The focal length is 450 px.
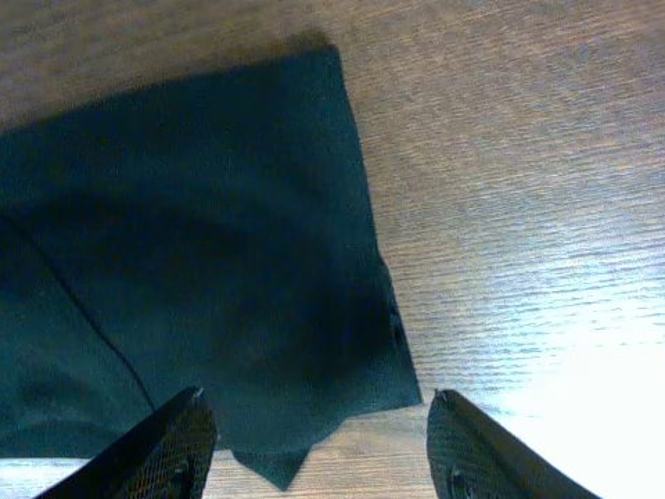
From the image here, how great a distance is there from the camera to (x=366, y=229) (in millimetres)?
162

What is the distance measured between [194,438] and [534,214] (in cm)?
12.5

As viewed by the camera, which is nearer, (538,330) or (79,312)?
(538,330)

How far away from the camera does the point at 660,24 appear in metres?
0.14

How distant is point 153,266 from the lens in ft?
0.58

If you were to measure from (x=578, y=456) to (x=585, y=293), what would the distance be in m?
0.06

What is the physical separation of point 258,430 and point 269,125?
0.395ft

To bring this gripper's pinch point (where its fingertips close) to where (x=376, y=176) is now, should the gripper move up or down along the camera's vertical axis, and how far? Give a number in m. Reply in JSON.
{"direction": "up", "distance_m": 0.060}

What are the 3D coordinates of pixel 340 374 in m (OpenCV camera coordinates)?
(0.003, 0.048, 0.173)

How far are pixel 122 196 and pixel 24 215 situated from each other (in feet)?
0.16

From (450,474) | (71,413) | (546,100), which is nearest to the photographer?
(450,474)

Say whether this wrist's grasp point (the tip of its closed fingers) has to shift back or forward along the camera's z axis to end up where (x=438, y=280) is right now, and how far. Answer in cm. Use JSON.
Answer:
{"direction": "forward", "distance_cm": 6.8}

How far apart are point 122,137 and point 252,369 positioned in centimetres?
10.3

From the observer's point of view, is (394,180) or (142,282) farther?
(142,282)

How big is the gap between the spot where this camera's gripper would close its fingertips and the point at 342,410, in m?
0.09

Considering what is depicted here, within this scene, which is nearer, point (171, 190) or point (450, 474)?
point (450, 474)

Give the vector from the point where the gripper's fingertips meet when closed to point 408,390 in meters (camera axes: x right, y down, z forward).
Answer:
(0.032, 0.019, 0.078)

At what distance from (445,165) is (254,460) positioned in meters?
0.14

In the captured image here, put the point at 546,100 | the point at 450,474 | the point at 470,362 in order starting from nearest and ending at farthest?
the point at 450,474
the point at 546,100
the point at 470,362

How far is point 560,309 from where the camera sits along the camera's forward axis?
158mm

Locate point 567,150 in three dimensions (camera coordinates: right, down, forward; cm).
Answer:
(7.6, -3.2, 14.7)

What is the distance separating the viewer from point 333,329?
0.17 metres

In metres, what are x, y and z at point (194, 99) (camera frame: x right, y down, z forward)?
(-0.050, -0.055, 0.161)

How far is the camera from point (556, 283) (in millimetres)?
157

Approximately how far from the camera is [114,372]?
0.19 m

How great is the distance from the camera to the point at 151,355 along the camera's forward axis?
0.18 m

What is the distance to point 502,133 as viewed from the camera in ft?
0.49
